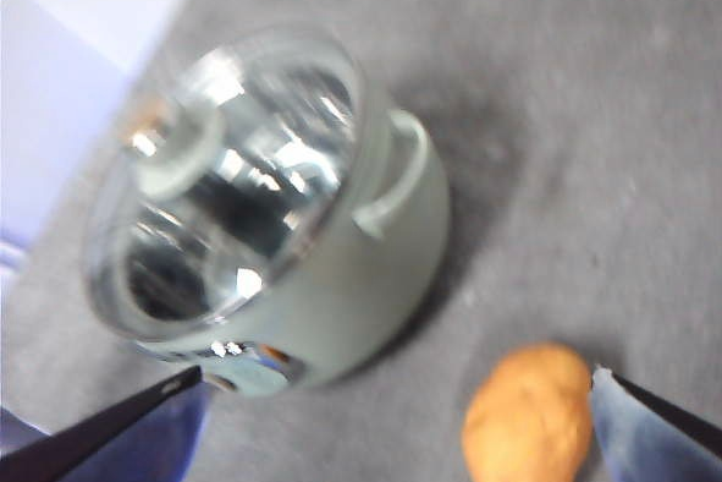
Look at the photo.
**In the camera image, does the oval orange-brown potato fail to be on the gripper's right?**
no

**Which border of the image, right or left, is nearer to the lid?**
left

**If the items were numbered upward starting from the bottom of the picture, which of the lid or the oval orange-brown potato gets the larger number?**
the lid

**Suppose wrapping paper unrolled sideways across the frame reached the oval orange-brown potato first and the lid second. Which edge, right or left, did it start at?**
right

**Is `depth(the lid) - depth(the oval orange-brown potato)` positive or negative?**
positive

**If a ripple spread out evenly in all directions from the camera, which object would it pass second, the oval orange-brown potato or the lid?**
the lid

